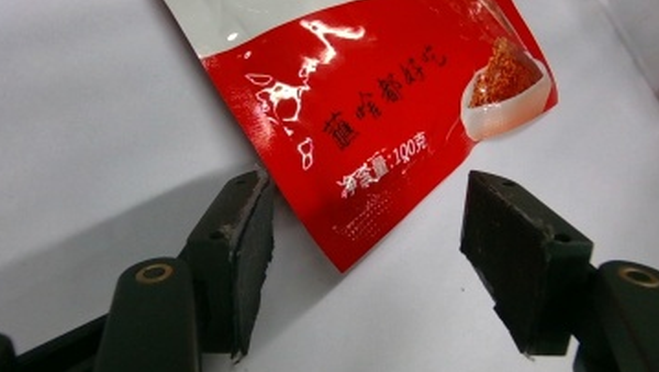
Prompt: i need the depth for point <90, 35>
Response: 10.1cm

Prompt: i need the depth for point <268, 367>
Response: 10.3cm

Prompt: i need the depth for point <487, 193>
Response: 8.7cm

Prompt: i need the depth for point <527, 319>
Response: 7.3cm

